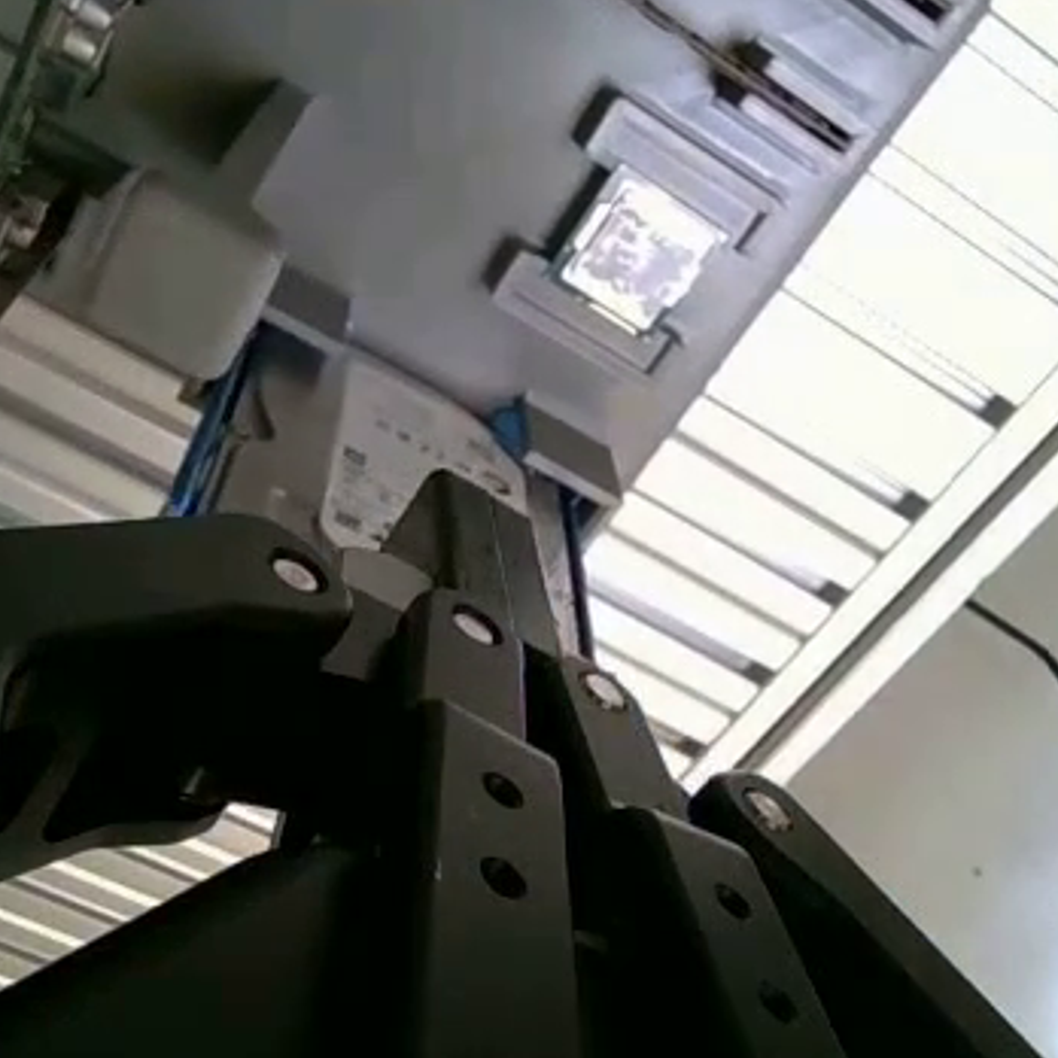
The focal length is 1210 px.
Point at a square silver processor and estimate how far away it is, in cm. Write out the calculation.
Location: (643, 247)
Endpoints: (601, 312), (675, 200)
Apparent size = sqrt((675 - 601)^2 + (312 - 200)^2) = 134 px
True size: about 3.6 cm
Distance = focal length * true size / apparent size = 1210 * 3.6 / 134 = 32.5 cm
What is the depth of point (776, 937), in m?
0.090
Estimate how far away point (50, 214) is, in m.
0.301
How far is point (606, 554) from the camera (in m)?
0.407
